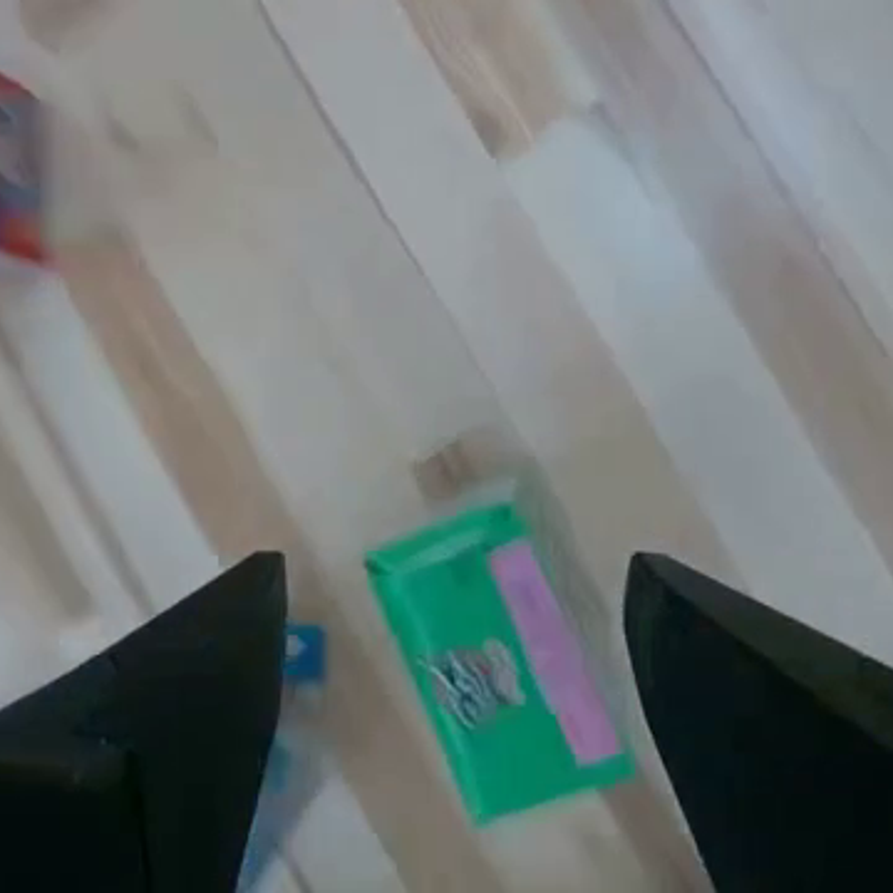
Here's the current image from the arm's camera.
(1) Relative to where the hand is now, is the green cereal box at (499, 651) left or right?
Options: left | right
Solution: right
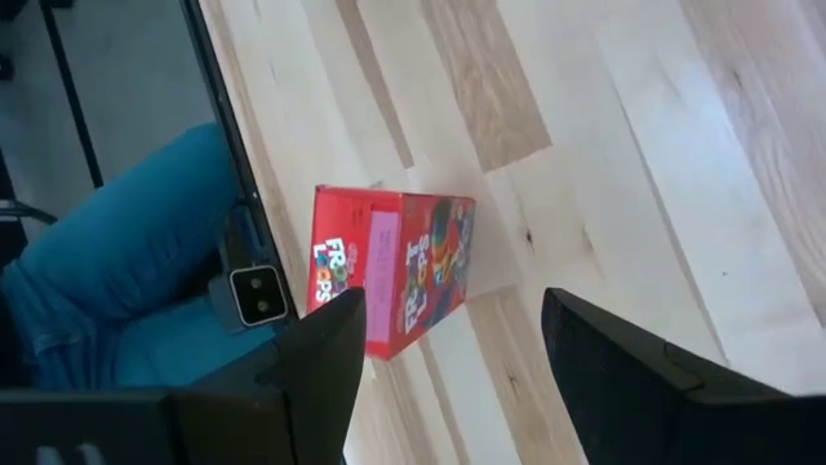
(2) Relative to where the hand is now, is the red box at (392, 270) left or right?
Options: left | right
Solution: left
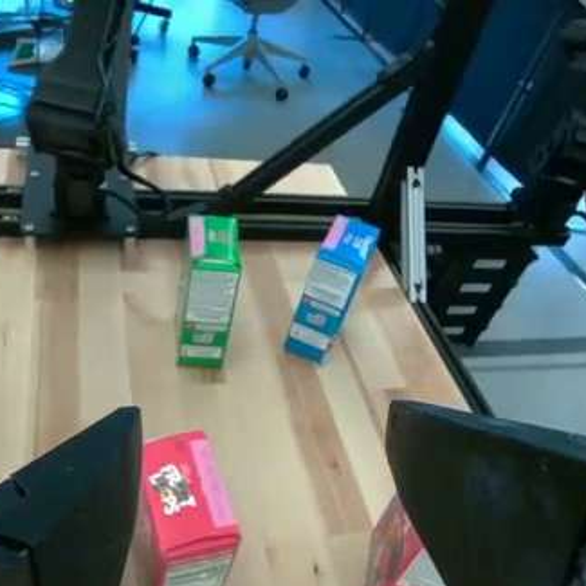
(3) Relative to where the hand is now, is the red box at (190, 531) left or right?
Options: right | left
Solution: left
